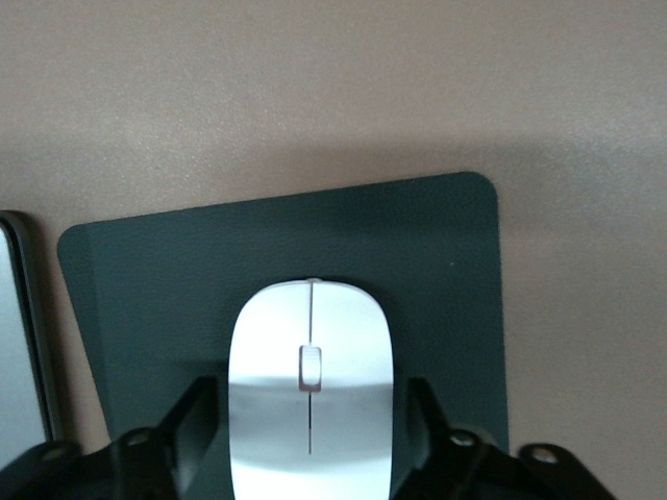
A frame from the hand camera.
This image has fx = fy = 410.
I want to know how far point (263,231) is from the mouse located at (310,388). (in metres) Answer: 0.058 metres
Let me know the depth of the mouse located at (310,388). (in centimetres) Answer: 13.6 centimetres
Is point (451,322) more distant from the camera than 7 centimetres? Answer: yes
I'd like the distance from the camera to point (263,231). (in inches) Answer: 5.8 inches
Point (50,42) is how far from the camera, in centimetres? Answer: 13.5 centimetres
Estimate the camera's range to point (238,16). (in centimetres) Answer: 13.3 centimetres
